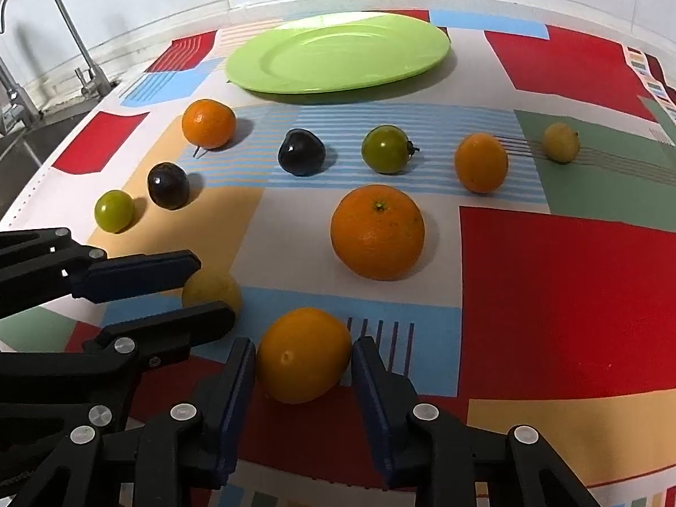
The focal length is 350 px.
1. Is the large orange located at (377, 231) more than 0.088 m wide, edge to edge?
no
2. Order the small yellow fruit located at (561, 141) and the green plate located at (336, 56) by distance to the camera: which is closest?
the small yellow fruit
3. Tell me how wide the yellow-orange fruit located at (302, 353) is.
0.031 m
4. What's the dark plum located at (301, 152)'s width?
0.027 m
